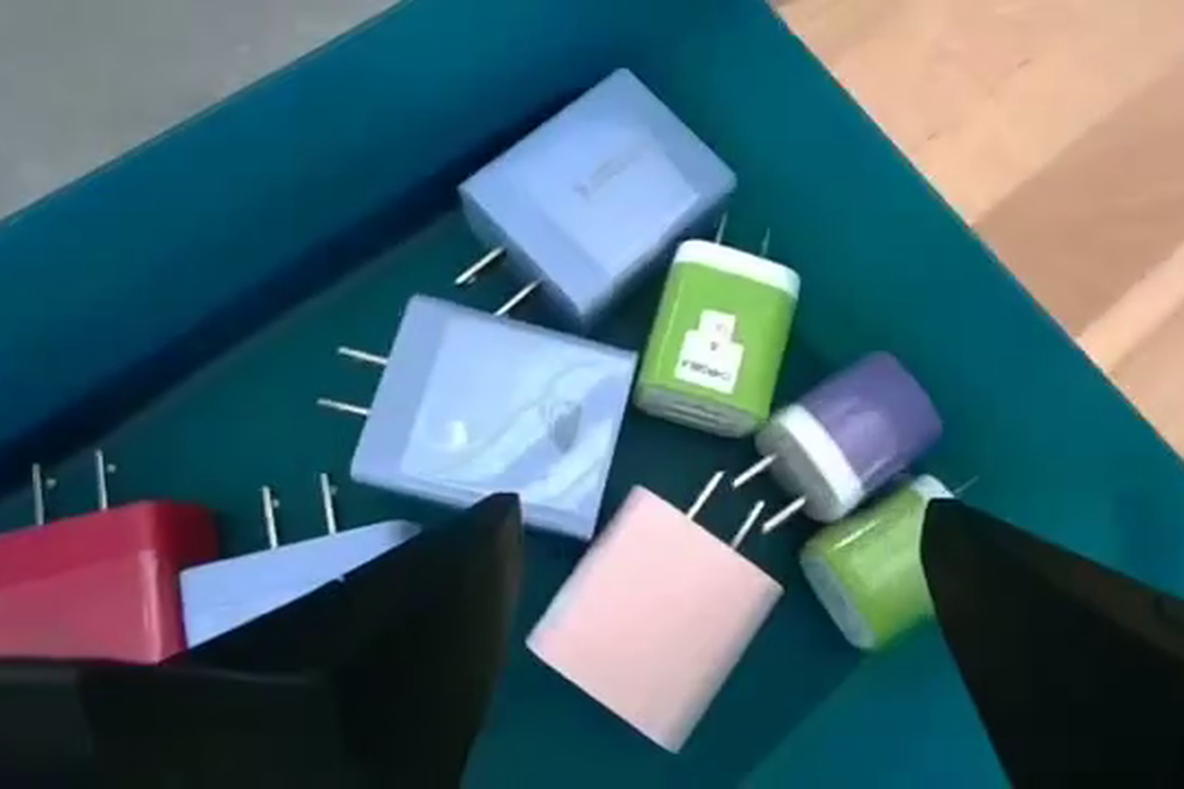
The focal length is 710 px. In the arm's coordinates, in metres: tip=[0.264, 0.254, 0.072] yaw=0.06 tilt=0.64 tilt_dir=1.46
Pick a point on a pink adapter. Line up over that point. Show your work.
Pink adapter: pixel (658, 625)
Spot straight below the gripper: (671, 550)
Gap right in the image ≈ -0.002 m
Gap up in the image ≈ -0.017 m
Image right, in the arm's axes = (cos(yaw), sin(yaw)) = (cos(0.06), sin(0.06)) = (0.998, 0.060)
Image up, in the arm's axes = (-sin(yaw), cos(yaw)) = (-0.060, 0.998)
Move = gap right × image right + gap up × image up = -0.002 × (0.998, 0.060) + (-0.017) × (-0.060, 0.998) = (-0.001, -0.017) m
New position = tip + move = (0.264, 0.254) + (-0.001, -0.017) = (0.263, 0.237) m
Distance to move = √((-0.001)² + (-0.017)²) = 0.017 m
Lined up before the move (within 0.02 m)? 0.017 < 0.02, so yes
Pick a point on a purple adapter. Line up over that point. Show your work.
Purple adapter: pixel (856, 428)
Spot straight below the gripper: (671, 550)
Gap right in the image ≈ 0.045 m
Gap up in the image ≈ 0.028 m
Image right, in the arm's axes = (cos(yaw), sin(yaw)) = (cos(0.06), sin(0.06)) = (0.998, 0.060)
Image up, in the arm's axes = (-sin(yaw), cos(yaw)) = (-0.060, 0.998)
Move = gap right × image right + gap up × image up = 0.045 × (0.998, 0.060) + 0.028 × (-0.060, 0.998) = (0.043, 0.031) m
New position = tip + move = (0.264, 0.254) + (0.043, 0.031) = (0.307, 0.285) m
Distance to move = √(0.043² + 0.031²) = 0.053 m
Lined up before the move (within 0.02 m)? 0.053 ≥ 0.02, so no
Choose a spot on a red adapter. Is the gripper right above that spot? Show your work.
Red adapter: pixel (77, 579)
Spot straight below the gripper: (671, 550)
Gap right in the image ≈ -0.124 m
Gap up in the image ≈ -0.007 m
Image right, in the arm's axes = (cos(yaw), sin(yaw)) = (cos(0.06), sin(0.06)) = (0.998, 0.060)
Image up, in the arm's axes = (-sin(yaw), cos(yaw)) = (-0.060, 0.998)
Move = gap right × image right + gap up × image up = -0.124 × (0.998, 0.060) + (-0.007) × (-0.060, 0.998) = (-0.123, -0.014) m
New position = tip + move = (0.264, 0.254) + (-0.123, -0.014) = (0.141, 0.240) m
Distance to move = √((-0.123)² + (-0.014)²) = 0.124 m
Lined up (within 0.02 m)? 0.124 ≥ 0.02, so no
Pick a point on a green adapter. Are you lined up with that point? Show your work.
Green adapter: pixel (715, 342)
Spot straight below the gripper: (671, 550)
Gap right in the image ≈ 0.011 m
Gap up in the image ≈ 0.047 m
Image right, in the arm's axes = (cos(yaw), sin(yaw)) = (cos(0.06), sin(0.06)) = (0.998, 0.060)
Image up, in the arm's axes = (-sin(yaw), cos(yaw)) = (-0.060, 0.998)
Move = gap right × image right + gap up × image up = 0.011 × (0.998, 0.060) + 0.047 × (-0.060, 0.998) = (0.008, 0.048) m
New position = tip + move = (0.264, 0.254) + (0.008, 0.048) = (0.272, 0.302) m
Distance to move = √(0.008² + 0.048²) = 0.049 m
Lined up (within 0.02 m)? 0.049 ≥ 0.02, so no
